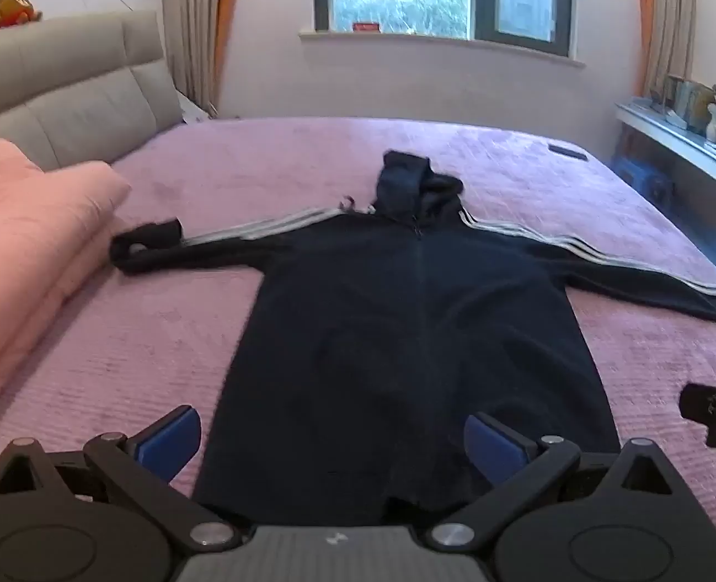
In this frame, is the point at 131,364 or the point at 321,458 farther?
the point at 131,364

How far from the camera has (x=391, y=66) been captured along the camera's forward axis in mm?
2098

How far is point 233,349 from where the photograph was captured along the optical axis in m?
0.547

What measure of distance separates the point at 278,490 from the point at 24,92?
4.679 ft

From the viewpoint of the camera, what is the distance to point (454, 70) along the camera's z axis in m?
2.067

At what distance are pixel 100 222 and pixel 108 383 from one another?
37.3cm

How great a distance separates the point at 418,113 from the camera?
87.36 inches

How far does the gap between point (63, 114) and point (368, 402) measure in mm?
1391

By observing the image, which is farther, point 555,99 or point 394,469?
point 555,99

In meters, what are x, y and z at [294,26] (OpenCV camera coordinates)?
(-0.340, -1.539, 2.012)

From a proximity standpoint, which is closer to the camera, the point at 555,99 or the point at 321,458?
the point at 321,458

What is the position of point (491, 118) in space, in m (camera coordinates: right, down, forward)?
(0.785, -1.008, 2.172)

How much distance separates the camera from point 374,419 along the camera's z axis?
0.433m

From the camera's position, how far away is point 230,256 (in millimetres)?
747

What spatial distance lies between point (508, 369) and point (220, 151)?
1.357 metres

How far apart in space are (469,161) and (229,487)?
1191 millimetres

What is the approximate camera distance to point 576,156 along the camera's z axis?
143.4 cm

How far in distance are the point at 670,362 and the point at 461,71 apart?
2.081m

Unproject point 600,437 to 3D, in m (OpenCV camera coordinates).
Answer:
(0.283, 0.163, 0.393)

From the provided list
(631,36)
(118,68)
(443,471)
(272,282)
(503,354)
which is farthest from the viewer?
(631,36)

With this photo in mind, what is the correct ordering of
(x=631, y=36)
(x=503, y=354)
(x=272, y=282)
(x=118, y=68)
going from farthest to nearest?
1. (x=631, y=36)
2. (x=118, y=68)
3. (x=272, y=282)
4. (x=503, y=354)

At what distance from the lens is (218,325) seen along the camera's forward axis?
59.2 cm

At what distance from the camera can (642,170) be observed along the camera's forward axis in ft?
5.815
